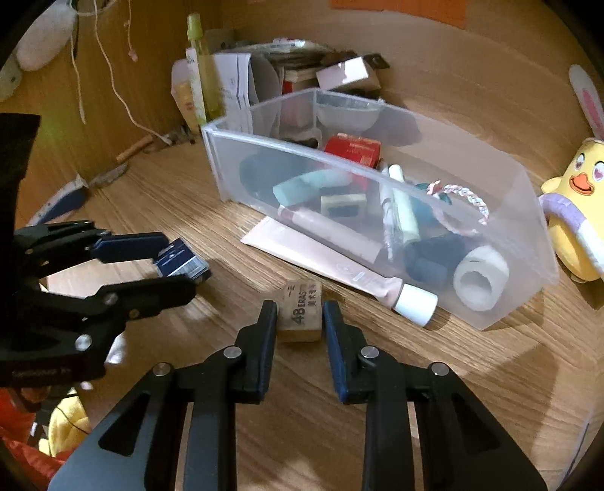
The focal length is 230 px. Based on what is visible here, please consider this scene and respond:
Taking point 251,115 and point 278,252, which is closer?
point 278,252

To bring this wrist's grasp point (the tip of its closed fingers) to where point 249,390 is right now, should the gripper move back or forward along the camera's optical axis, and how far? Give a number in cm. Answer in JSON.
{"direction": "back", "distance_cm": 6.6}

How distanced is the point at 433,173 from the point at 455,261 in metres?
0.159

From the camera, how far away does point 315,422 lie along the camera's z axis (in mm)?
97

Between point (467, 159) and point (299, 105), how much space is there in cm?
19.2

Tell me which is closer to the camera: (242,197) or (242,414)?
(242,414)

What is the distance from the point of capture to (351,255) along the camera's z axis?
160 millimetres

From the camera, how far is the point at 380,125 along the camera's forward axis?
8.64 inches

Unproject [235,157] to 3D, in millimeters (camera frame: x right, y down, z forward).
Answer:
(-46, -69, 159)

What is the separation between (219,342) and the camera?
5.03 inches

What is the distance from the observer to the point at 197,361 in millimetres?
119

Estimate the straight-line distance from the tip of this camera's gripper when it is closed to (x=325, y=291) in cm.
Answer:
2.8

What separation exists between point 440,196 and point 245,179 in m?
0.165

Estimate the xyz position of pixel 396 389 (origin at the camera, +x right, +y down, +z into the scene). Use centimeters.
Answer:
(3.1, 4.3, 5.8)

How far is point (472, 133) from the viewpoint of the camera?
9.30 inches

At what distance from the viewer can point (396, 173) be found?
0.206m

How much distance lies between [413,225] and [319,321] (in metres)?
0.070

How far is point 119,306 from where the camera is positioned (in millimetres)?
77

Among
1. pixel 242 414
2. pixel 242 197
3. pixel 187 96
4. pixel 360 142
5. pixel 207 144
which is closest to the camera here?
pixel 242 414

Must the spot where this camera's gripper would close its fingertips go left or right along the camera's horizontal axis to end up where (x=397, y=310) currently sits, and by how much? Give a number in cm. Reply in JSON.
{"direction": "right", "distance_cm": 5.8}

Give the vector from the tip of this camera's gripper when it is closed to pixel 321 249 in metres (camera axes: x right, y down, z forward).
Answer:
(0.015, -0.037, 0.031)

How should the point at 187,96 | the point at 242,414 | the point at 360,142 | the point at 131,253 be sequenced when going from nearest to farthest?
the point at 242,414
the point at 131,253
the point at 360,142
the point at 187,96

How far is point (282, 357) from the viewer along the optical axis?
12.2 cm

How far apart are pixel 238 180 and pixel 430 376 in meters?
0.182

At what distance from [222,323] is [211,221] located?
0.099 m

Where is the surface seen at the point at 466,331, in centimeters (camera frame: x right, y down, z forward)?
(11.5, 5.5, 12.2)
